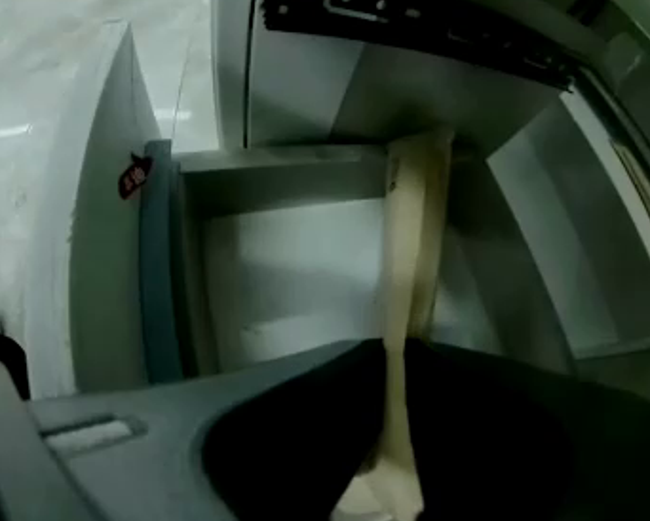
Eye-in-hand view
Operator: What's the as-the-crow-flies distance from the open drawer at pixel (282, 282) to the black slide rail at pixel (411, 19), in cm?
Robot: About 17.2 cm, straight-line.
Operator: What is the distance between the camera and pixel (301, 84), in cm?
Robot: About 12.9 cm.
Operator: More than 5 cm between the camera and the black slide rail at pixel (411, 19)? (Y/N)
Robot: Y
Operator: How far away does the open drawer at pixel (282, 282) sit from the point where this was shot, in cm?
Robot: Maybe 20.2 cm.
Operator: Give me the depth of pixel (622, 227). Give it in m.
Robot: Somewhere near 0.260 m.
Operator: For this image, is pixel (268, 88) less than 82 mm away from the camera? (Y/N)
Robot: N
